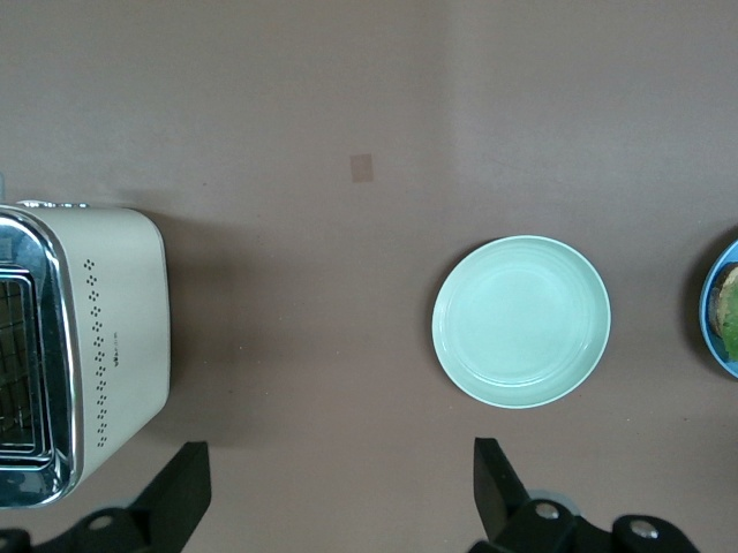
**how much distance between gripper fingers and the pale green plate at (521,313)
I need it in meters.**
About 0.392 m from the pale green plate at (521,313).

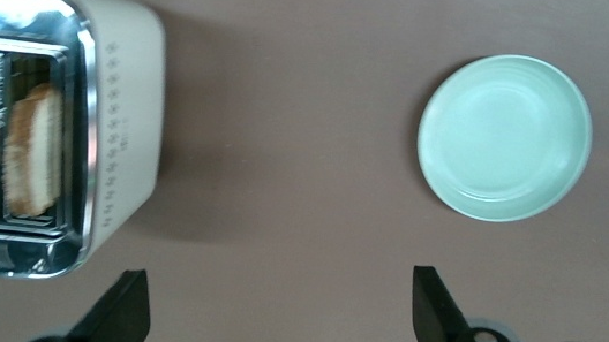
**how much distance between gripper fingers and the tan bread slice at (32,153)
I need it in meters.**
About 0.248 m from the tan bread slice at (32,153).

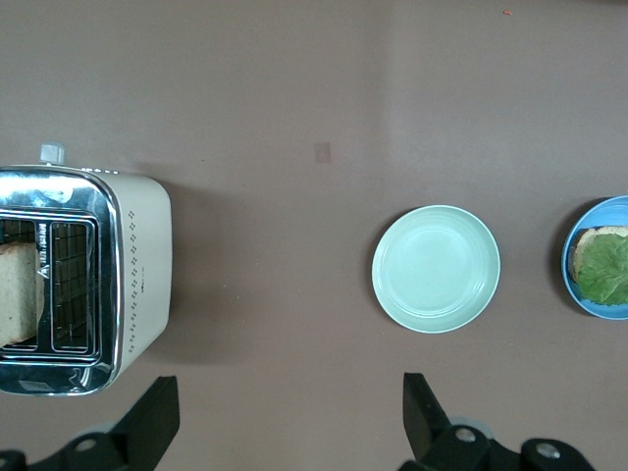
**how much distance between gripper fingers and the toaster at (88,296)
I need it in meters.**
About 0.328 m from the toaster at (88,296).

